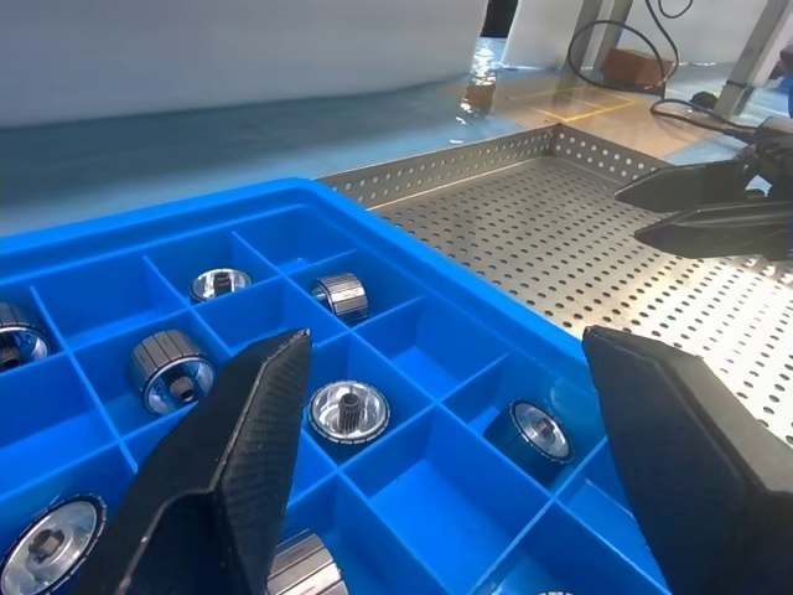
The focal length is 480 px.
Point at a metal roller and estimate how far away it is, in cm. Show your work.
Pixel: (169, 371)
Edge pixels: (134, 387), (204, 352)
Apparent size = sqrt((204 - 134)^2 + (387 - 352)^2) = 78 px
True size ≈ 3.1 cm
Distance from the camera = focal length * true size / apparent size = 480 * 3.1 / 78 = 19.1 cm
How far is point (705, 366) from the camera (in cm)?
7.5
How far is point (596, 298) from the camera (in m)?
0.360
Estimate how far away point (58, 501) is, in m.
0.158
